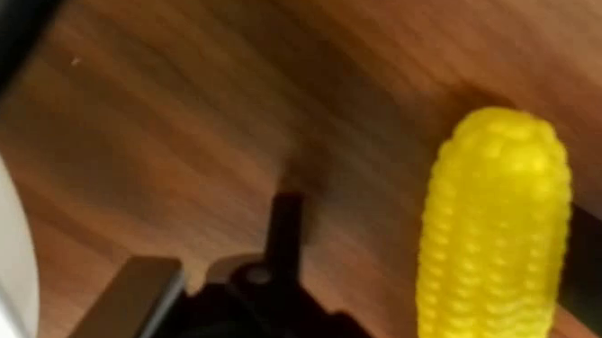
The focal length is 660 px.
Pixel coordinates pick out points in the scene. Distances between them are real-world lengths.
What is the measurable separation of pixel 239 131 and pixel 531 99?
68 millimetres

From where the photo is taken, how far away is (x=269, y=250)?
134 millimetres

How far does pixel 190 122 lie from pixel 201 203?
2.3cm

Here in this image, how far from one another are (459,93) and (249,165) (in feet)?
0.176

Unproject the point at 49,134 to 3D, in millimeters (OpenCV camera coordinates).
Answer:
(-62, -9, 166)

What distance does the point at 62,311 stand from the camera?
0.640 feet

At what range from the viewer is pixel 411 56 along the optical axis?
145 mm

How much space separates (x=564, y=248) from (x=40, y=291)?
0.143 metres

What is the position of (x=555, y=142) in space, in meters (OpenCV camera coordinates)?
(0.055, -0.006, 0.141)

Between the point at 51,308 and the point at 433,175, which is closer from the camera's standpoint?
the point at 433,175

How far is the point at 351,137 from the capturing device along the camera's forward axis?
0.516 ft

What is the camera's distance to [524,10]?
0.452ft

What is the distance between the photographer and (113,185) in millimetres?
172

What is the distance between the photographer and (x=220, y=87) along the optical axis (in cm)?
15.4

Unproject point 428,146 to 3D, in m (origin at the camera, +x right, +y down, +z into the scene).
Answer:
(0.030, -0.005, 0.156)

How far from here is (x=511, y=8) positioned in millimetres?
138

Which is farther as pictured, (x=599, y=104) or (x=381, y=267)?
(x=381, y=267)

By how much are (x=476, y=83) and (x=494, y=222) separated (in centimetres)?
3.1

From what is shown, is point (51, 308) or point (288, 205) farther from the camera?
point (51, 308)

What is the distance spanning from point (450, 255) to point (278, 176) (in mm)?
46

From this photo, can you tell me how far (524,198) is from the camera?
0.140 meters
